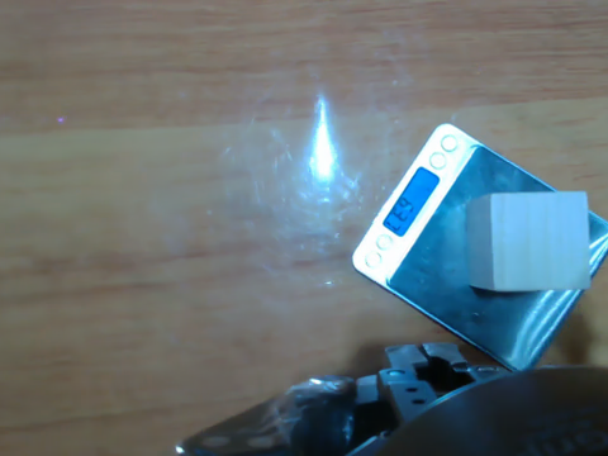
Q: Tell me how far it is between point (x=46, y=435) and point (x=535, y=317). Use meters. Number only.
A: 0.308
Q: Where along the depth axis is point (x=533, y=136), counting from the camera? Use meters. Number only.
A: 0.352
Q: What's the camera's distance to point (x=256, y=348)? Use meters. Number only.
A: 0.358
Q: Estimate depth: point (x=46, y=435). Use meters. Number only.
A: 0.363
